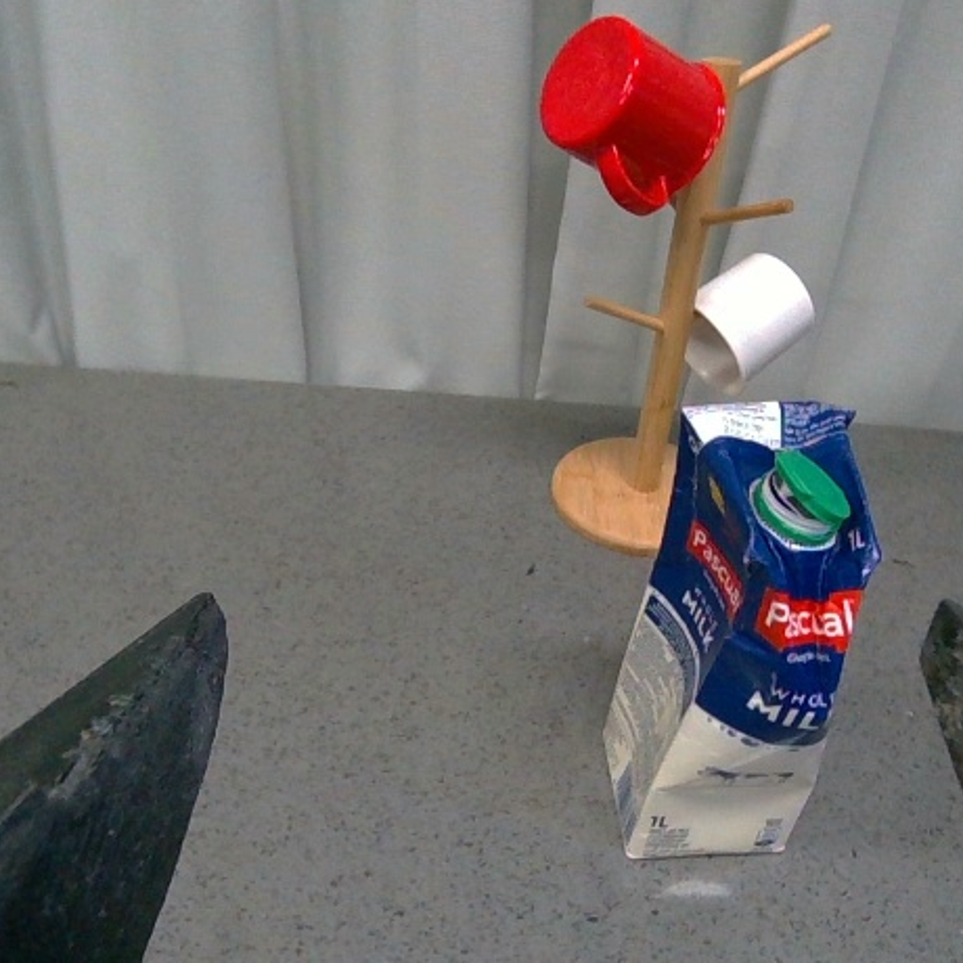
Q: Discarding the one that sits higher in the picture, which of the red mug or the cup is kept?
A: the cup
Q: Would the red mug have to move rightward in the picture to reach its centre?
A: no
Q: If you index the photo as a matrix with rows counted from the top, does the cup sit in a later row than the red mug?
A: yes
